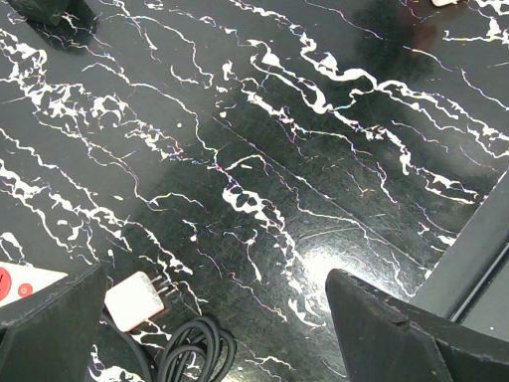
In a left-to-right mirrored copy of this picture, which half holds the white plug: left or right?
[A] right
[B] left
[A] right
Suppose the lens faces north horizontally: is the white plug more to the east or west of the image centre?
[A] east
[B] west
[B] west
